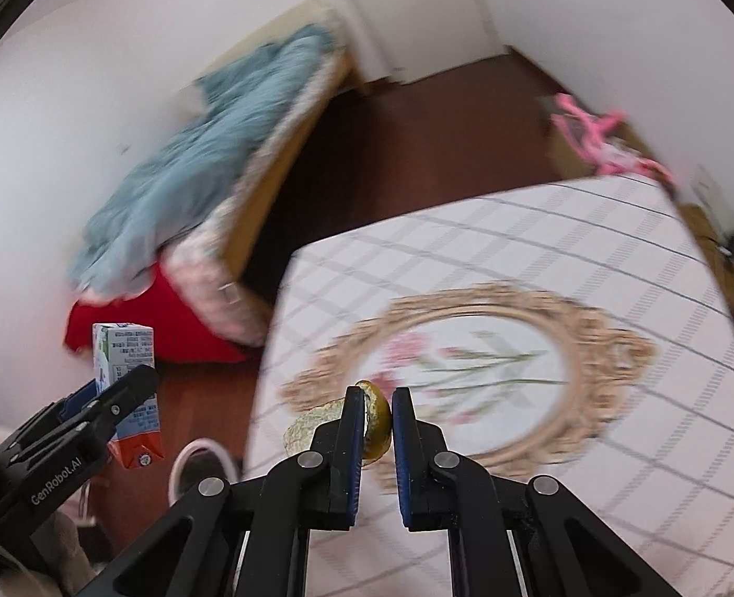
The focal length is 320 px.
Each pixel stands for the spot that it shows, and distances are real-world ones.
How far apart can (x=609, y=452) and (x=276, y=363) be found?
378mm

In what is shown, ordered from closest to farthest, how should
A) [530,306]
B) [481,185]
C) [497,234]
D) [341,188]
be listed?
1. [530,306]
2. [497,234]
3. [481,185]
4. [341,188]

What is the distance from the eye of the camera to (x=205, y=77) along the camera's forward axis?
1866 mm

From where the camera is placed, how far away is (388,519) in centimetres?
23.4

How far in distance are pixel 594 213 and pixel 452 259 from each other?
18.7 centimetres

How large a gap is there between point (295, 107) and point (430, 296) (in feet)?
3.573

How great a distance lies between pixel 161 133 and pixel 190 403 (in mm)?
2164

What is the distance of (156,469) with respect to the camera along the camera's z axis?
99.1 centimetres

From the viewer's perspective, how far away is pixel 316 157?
68.02 inches

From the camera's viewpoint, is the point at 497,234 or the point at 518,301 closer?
the point at 518,301

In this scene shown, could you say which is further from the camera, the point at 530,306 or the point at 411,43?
the point at 411,43

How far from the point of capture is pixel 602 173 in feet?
1.939

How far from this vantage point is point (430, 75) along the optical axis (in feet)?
6.117

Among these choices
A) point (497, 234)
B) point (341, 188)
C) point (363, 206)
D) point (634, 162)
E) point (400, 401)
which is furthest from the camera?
point (341, 188)

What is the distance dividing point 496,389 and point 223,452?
0.553 meters

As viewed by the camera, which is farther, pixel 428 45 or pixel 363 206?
pixel 428 45

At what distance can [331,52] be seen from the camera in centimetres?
149.8

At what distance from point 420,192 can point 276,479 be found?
118.1 cm

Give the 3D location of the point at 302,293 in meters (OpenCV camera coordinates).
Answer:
(-0.089, -0.008, 0.444)

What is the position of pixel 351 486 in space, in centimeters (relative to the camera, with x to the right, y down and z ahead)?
(-0.4, 4.7, 7.0)

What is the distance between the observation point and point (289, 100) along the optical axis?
1060 mm

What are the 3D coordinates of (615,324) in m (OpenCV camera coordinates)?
(0.228, 0.021, 0.232)

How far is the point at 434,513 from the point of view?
0.200ft
